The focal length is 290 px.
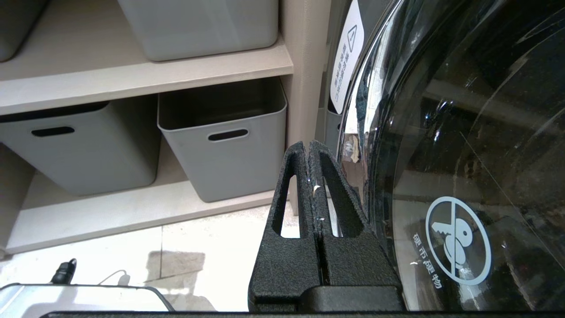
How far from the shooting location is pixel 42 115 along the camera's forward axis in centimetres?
55.9

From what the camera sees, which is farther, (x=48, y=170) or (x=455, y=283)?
(x=48, y=170)

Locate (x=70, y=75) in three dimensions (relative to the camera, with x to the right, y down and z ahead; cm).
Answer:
(-35.4, -14.1, 46.7)

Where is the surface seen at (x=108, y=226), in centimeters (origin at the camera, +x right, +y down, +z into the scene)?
(-45.9, 17.1, 73.7)

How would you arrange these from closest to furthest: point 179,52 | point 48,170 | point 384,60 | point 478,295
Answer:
1. point 478,295
2. point 384,60
3. point 179,52
4. point 48,170

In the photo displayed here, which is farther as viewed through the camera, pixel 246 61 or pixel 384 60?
pixel 246 61

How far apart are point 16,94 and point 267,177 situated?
504 millimetres

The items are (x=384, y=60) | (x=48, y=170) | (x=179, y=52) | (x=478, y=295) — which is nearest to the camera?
(x=478, y=295)

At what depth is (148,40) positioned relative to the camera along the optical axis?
450 millimetres

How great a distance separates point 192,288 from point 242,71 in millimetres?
520

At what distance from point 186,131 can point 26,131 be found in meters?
0.335

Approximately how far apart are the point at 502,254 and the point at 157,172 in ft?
2.717

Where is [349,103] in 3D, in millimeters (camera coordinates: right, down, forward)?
(61, -53, 265)

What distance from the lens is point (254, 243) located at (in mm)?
752

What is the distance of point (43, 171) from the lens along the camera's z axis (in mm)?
662

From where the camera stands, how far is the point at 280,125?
23.76 inches

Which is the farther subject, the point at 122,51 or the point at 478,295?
the point at 122,51

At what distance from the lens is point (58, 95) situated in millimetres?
439

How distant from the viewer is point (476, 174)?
0.528 feet

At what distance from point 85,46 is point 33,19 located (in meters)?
0.146

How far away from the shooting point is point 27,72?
469 mm

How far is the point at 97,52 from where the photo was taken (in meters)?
0.503

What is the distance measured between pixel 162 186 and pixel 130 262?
0.207 meters
